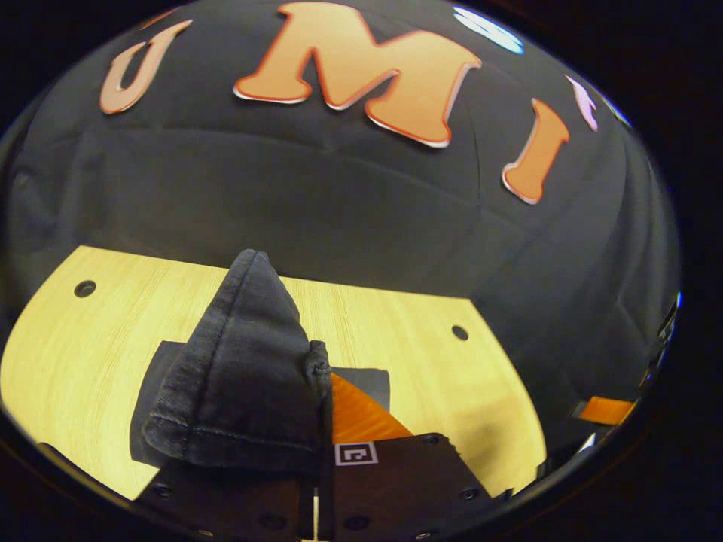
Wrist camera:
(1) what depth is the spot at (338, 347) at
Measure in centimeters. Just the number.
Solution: 43.2
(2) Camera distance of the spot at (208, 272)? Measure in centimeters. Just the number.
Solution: 49.2
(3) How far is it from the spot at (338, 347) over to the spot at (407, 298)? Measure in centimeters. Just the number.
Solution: 29.0
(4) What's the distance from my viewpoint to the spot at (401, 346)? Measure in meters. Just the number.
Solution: 0.488
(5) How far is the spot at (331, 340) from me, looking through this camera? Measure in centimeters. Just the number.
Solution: 44.1
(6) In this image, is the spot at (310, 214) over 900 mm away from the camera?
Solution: no
